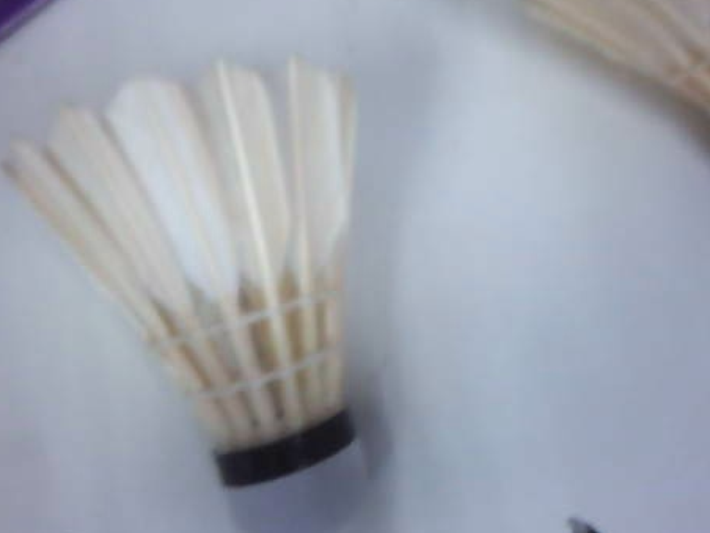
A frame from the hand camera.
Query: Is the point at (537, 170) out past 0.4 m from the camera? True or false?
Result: False.
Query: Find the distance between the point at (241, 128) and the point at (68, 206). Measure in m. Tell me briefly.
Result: Around 0.031 m.
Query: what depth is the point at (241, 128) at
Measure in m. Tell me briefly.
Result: Maybe 0.115 m.
